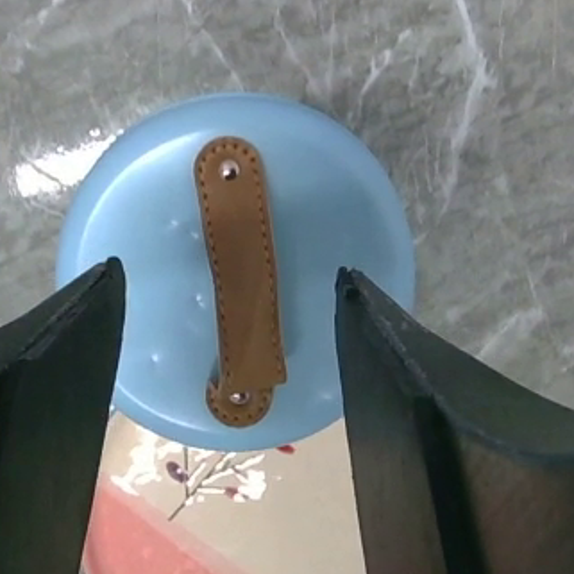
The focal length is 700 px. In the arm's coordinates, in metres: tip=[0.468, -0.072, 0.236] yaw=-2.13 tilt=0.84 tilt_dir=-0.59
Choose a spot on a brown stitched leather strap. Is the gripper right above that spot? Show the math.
Brown stitched leather strap: pixel (229, 167)
Going straight down, the gripper lands at: (230, 253)
Error right in the image ≈ -0.001 m
Error up in the image ≈ 0.024 m
Image right, in the arm's axes = (cos(yaw), sin(yaw)) = (cos(-2.13), sin(-2.13)) = (-0.531, -0.848)
Image up, in the arm's axes = (-sin(yaw), cos(yaw)) = (0.848, -0.531)
Move = error right × image right + error up × image up = -0.001 × (-0.531, -0.848) + 0.024 × (0.848, -0.531) = (0.021, -0.012) m
Goal = tip + move = (0.468, -0.072) + (0.021, -0.012) = (0.489, -0.084) m
Length of the move = √(0.021² + (-0.012)²) = 0.024 m
Lined up (within 0.02 m)? 0.024 ≥ 0.02, so no
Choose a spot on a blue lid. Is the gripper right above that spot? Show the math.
Blue lid: pixel (337, 206)
Going straight down, the gripper lands at: (230, 253)
Error right in the image ≈ 0.032 m
Error up in the image ≈ 0.013 m
Image right, in the arm's axes = (cos(yaw), sin(yaw)) = (cos(-2.13), sin(-2.13)) = (-0.531, -0.848)
Image up, in the arm's axes = (-sin(yaw), cos(yaw)) = (0.848, -0.531)
Move = error right × image right + error up × image up = 0.032 × (-0.531, -0.848) + 0.013 × (0.848, -0.531) = (-0.006, -0.034) m
Goal = tip + move = (0.468, -0.072) + (-0.006, -0.034) = (0.462, -0.106) m
Length of the move = √((-0.006)² + (-0.034)²) = 0.035 m
Lined up (within 0.02 m)? 0.035 ≥ 0.02, so no
